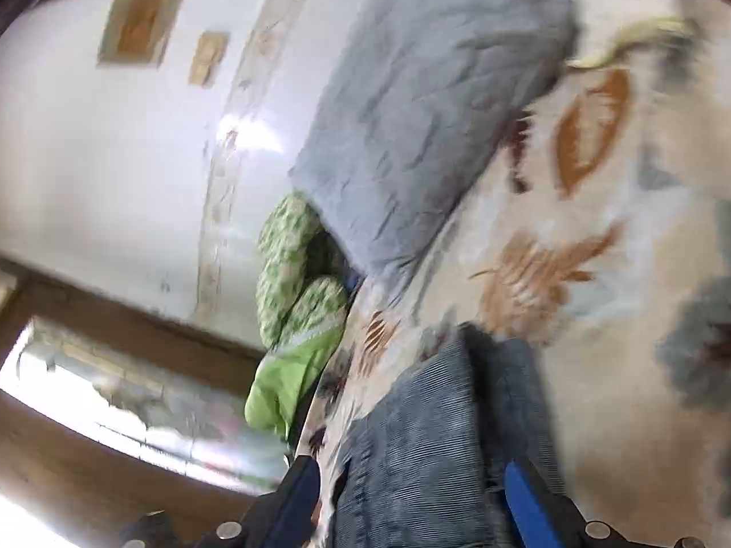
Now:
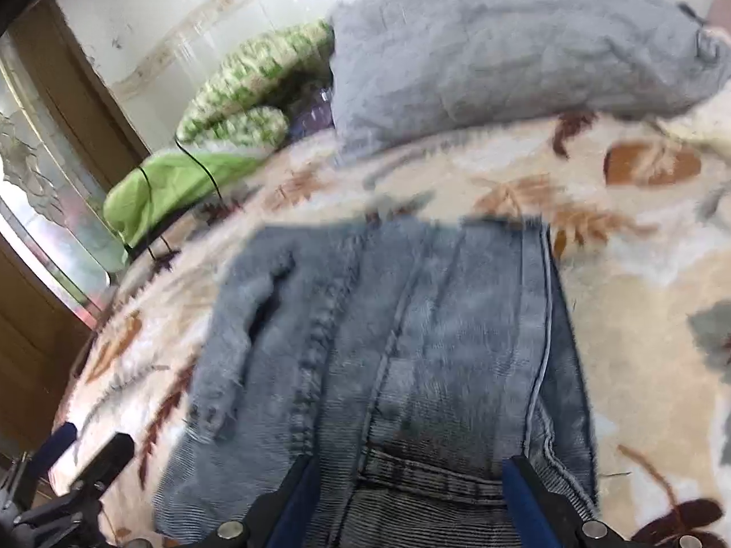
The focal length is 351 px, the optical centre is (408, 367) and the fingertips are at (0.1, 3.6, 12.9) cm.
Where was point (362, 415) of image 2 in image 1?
[385, 532]
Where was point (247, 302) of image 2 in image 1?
[333, 484]
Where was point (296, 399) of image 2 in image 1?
[356, 535]
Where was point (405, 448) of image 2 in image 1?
[404, 545]
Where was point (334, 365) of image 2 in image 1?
[370, 508]
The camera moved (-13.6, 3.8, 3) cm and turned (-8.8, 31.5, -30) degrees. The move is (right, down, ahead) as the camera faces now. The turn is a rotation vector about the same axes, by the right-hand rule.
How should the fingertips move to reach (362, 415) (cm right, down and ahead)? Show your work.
In image 1: (385, 532)
Lens distortion: small
Corrected for the turn = (385, 532) rotated by (8.8, -31.5, 30) degrees = (85, 410)
Disparity in x = 85 − 362 = -277 px
Pixels from centre = 85 − 408 = -323 px
Depth = (focal length × move right − pixels from centre × move ahead) / disparity = (351 × (-13.6) − (-323) × 3) / (-277) = (-4773.6 − (-969)) / (-277) = -3804.6 / (-277) = 13.7 cm
Right of the camera = (x − centre x) × depth / focal length = (362 − 408) × 13.7 / 351 = -1.8 cm
Down from the camera = (y − centre y) × depth / focal length = (415 − 367) × 13.7 / 351 = 1.9 cm
From the fingertips = (right, down, depth) − fingertips = (-1.8, 1.9, 13.7) − (0.1, 3.6, 12.9) = (-1.9, -1.7, 0.8) cm
Between the fingers? maybe
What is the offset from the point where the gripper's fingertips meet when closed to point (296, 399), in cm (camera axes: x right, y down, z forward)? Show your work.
In image 1: (356, 535)
Lens distortion: too large to triangulate
Depth by eye ≈ 14.7 cm
Right of the camera ≈ -4.9 cm
Down from the camera ≈ 1.4 cm
From the fingertips = (right, down, depth) − fingertips = (-4.9, 1.4, 14.7) − (0.1, 3.6, 12.9) = (-5.0, -2.2, 1.8) cm
Between the fingers? no
